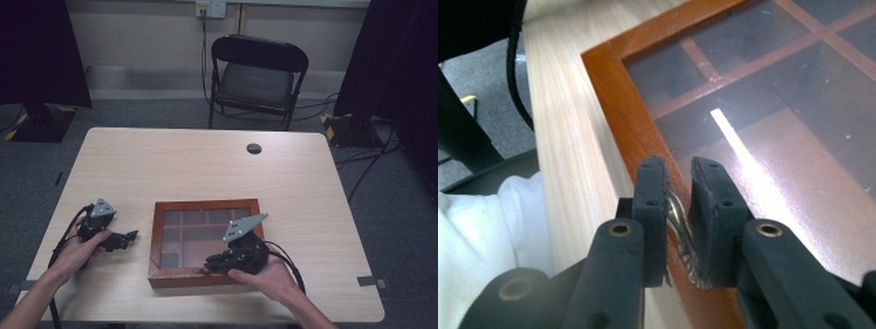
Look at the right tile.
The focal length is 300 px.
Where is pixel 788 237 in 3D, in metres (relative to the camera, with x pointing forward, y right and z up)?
(0.068, 0.030, -0.017)

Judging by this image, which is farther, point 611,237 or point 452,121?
point 452,121

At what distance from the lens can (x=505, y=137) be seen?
4.101 ft

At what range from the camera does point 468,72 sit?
61.17 inches

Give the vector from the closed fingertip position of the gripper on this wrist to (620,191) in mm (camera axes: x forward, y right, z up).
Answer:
(96, -33, -12)

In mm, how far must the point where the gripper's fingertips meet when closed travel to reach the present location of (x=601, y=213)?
105

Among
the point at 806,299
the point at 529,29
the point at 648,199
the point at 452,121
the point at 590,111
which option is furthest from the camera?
the point at 452,121

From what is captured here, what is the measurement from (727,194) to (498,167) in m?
0.426

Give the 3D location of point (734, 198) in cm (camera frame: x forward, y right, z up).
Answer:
(8.1, 2.1, -0.9)

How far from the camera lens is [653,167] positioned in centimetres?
10.1

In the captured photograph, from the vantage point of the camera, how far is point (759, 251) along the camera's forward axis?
6.4 cm

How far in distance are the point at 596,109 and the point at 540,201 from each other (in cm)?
12.4

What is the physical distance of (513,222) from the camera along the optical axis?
11.95 inches

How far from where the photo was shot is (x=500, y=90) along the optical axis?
1.418 metres

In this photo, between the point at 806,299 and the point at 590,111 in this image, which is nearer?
the point at 806,299

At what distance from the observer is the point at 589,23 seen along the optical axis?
314mm

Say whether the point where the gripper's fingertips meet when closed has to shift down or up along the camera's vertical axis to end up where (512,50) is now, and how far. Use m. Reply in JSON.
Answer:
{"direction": "up", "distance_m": 0.145}

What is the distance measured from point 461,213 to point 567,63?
0.631ft

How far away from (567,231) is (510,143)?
46.23 inches

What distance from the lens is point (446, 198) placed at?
33.7 centimetres

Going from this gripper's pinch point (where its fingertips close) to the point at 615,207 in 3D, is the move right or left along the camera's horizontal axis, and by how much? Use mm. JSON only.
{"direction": "left", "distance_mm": 36}

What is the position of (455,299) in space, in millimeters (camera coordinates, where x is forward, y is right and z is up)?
(242, -167, -112)

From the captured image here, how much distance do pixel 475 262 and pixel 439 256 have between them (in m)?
0.029

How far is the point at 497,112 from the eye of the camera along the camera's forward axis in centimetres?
134.1

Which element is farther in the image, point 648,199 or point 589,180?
point 589,180

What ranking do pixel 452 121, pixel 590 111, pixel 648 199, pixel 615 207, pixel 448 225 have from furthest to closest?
pixel 452 121
pixel 448 225
pixel 590 111
pixel 615 207
pixel 648 199
